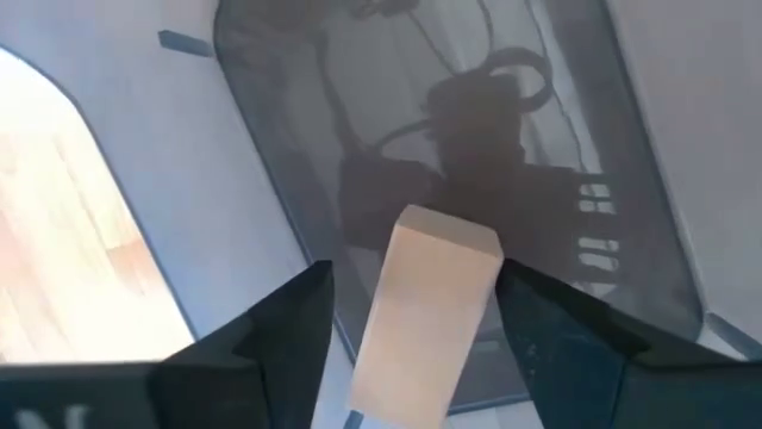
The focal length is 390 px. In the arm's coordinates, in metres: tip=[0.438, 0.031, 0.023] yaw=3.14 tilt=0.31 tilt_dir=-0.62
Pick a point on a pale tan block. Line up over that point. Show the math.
Pale tan block: at (443, 262)
Spot straight below the gripper: (415, 279)
Offset right in the image ≈ 0.008 m
Offset up in the image ≈ 0.008 m
Image right, in the arm's axes = (cos(yaw), sin(yaw)) = (cos(3.14), sin(3.14)) = (-1.000, 0.002)
Image up, in the arm's axes = (-sin(yaw), cos(yaw)) = (-0.002, -1.000)
Move = offset right × image right + offset up × image up = 0.008 × (-1.000, 0.002) + 0.008 × (-0.002, -1.000) = (-0.008, -0.008) m
New position = tip + move = (0.438, 0.031) + (-0.008, -0.008) = (0.430, 0.023) m
Distance to move = √((-0.008)² + (-0.008)²) = 0.011 m
Lined up already (within 0.02 m)? 0.011 < 0.02, so yes
